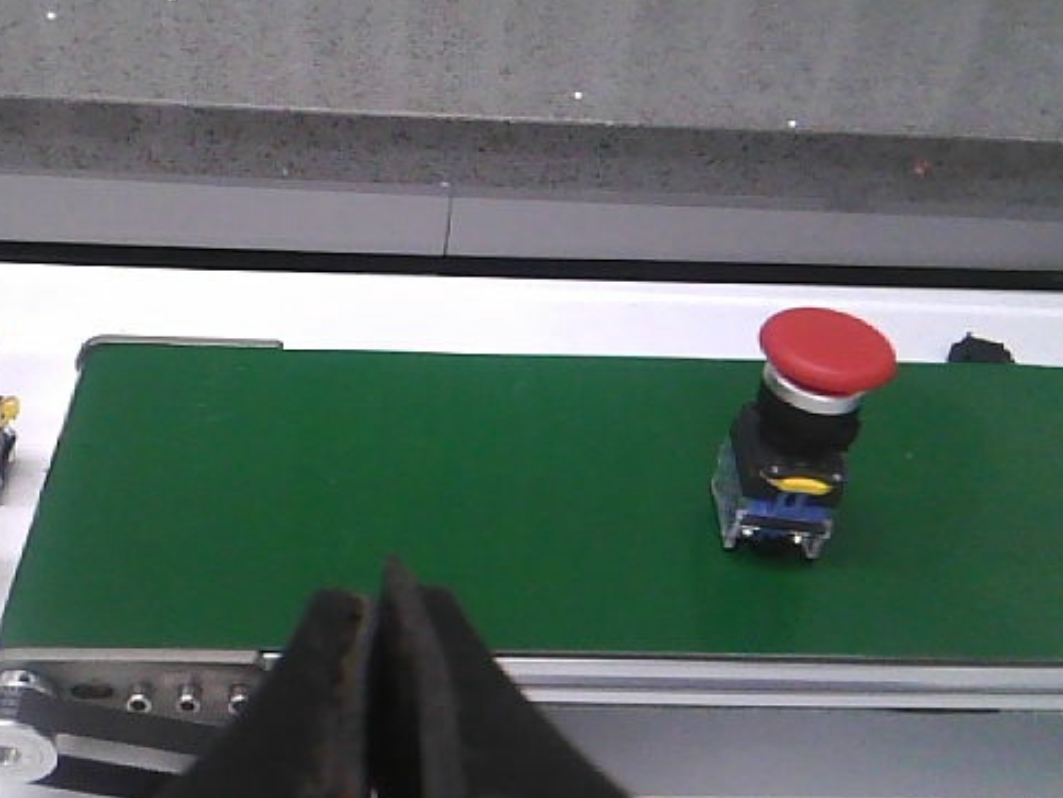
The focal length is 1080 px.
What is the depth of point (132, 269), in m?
0.595
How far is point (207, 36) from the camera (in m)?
0.608
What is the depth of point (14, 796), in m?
0.352
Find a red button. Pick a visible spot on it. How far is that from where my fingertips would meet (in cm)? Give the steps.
Where the fingertips would meet: at (371, 723), depth ≈ 11.6 cm
Red button: at (824, 350), depth ≈ 33.2 cm
Forward = object depth − fingertip depth = 33.2 − 11.6 = 21.6 cm
Right of the fingertips ≈ 13.7 cm
Down from the fingertips ≈ -5.3 cm
Straight-line distance = √(forward² + right² + down²) = √(21.6² + 13.7² + (-5.3)²) = 26.1 cm
